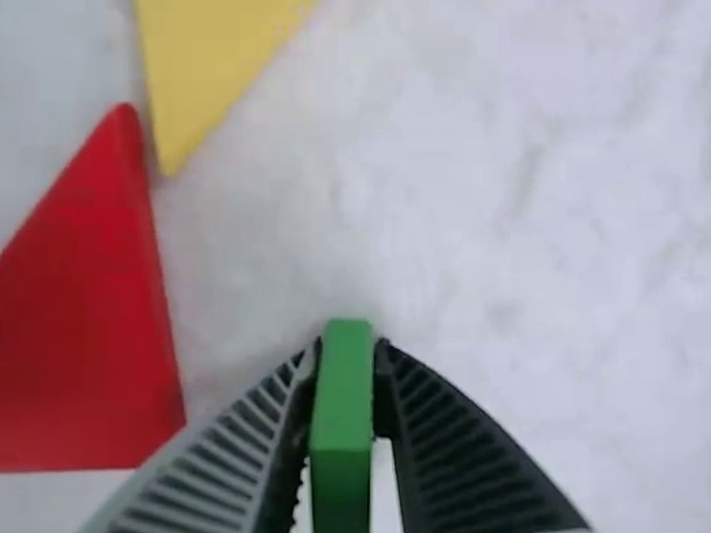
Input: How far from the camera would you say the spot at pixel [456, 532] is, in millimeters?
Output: 78 mm
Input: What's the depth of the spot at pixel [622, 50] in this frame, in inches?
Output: 3.8 in
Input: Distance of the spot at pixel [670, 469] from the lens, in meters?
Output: 0.122 m
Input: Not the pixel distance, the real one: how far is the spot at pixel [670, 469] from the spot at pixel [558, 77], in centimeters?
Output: 8.0 cm
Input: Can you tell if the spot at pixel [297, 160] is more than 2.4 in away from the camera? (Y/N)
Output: Y
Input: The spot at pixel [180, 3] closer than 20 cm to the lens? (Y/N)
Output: Y
